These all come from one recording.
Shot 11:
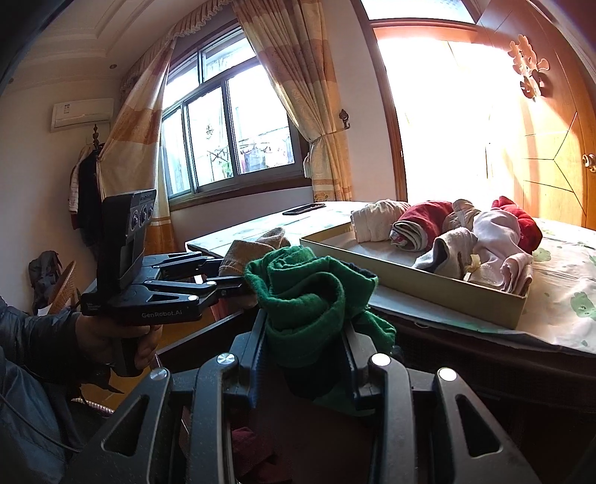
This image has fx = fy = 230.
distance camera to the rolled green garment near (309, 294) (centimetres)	9.4
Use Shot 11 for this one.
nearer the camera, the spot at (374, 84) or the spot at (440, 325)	spot at (440, 325)
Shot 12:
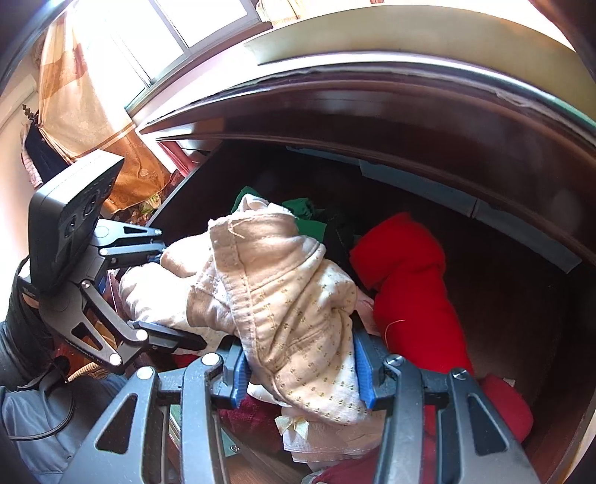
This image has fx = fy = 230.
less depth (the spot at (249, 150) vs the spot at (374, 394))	spot at (374, 394)
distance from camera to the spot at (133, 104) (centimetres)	126.8
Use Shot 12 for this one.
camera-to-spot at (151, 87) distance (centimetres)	112.4
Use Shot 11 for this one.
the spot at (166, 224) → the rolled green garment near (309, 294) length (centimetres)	223.7
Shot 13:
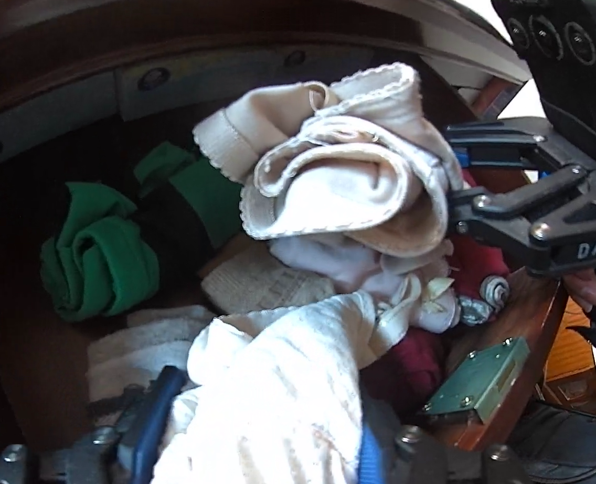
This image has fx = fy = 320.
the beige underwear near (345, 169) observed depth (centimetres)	11.2
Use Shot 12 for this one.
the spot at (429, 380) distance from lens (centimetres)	6.9
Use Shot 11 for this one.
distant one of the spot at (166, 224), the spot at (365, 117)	spot at (166, 224)
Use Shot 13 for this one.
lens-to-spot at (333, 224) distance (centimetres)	10.8
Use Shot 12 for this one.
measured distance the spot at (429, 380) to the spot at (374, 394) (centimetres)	2.4
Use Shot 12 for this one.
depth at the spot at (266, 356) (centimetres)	8.4
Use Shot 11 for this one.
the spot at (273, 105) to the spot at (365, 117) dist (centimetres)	73.3
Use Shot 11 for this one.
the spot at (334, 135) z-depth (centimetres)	119.3
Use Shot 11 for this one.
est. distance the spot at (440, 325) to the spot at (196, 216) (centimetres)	208.8
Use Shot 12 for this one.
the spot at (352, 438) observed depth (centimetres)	9.0
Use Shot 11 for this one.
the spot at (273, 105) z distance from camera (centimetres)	145.3
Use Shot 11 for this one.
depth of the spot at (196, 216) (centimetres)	190.8
